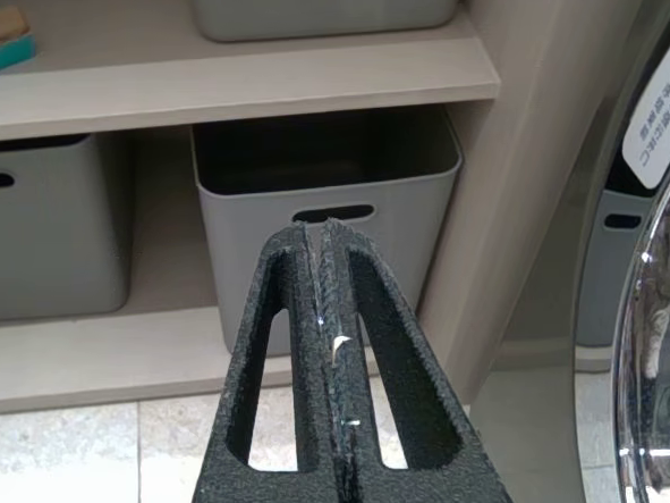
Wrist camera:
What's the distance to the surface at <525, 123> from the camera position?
57.1 centimeters

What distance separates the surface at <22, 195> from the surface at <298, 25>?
34.2 centimeters

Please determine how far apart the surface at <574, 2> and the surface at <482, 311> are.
33.8 centimeters

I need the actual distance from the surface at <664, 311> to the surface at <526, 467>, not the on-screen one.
23.8 centimeters

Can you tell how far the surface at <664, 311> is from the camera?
41.6 centimeters

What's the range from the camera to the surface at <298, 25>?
61.8 centimeters

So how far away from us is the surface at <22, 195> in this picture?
72.8 centimeters

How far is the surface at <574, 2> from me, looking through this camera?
49.3 centimeters

